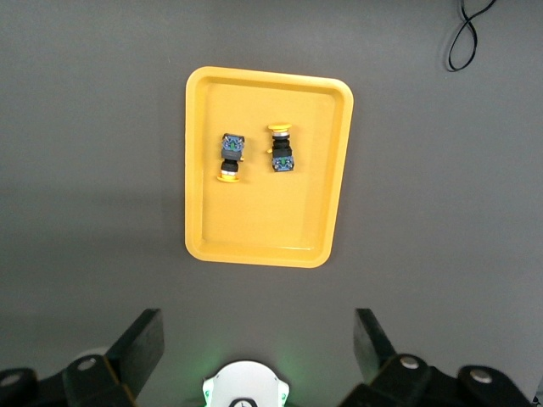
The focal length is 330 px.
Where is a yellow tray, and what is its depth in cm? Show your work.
Position in the image: (272, 218)
Edge pixels: (256, 264), (271, 73)
Apparent size = sqrt((271 - 256)^2 + (264 - 73)^2) = 192 px
True size ≈ 33.3 cm
Distance = focal length * true size / apparent size = 330 * 33.3 / 192 = 57.2 cm
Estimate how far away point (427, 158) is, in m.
0.582
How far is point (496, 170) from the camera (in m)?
0.591
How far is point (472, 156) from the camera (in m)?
0.582
